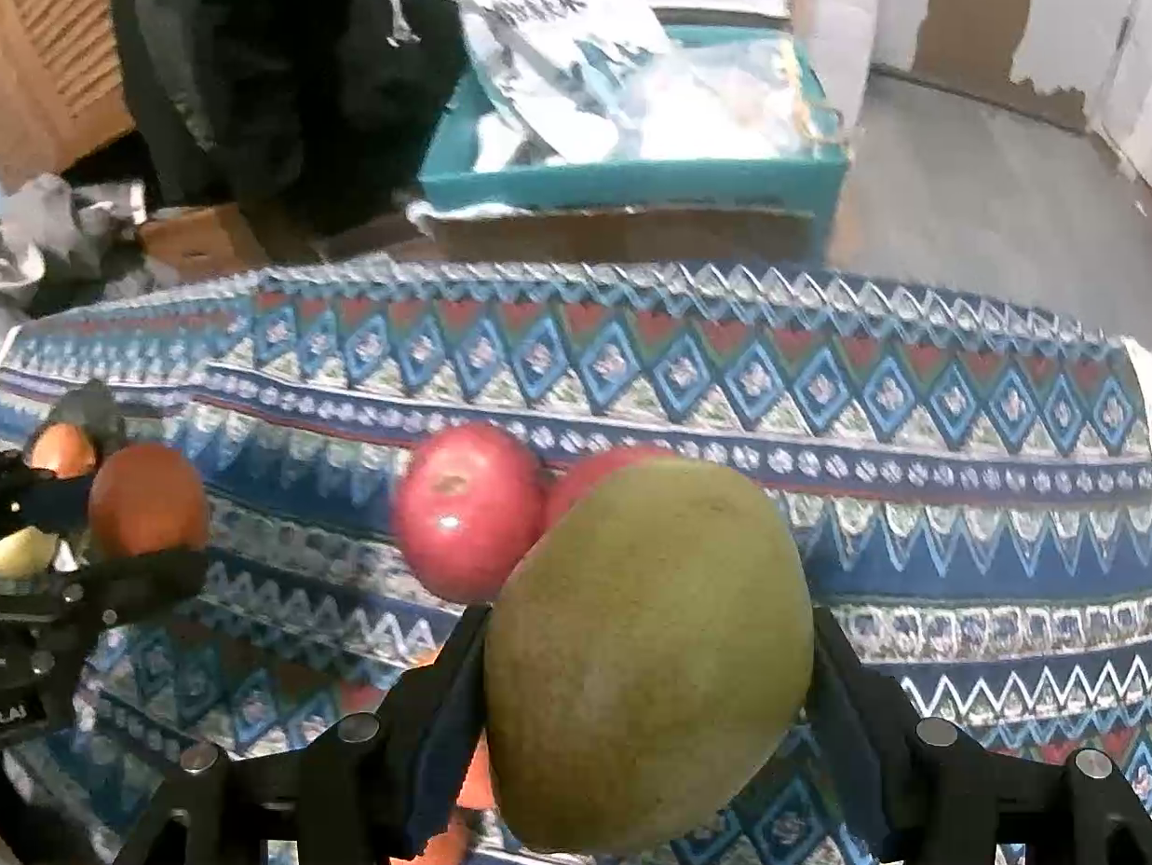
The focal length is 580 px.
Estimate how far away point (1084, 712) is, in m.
0.19
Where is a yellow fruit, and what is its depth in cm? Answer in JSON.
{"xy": [648, 642], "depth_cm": 8.2}
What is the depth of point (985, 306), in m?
0.28
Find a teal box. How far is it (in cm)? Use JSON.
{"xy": [792, 184], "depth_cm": 40.6}
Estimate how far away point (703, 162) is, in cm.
39.0
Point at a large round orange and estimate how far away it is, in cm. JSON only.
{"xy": [156, 515], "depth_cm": 12.3}
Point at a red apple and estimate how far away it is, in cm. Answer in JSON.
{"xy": [467, 512], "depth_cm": 20.8}
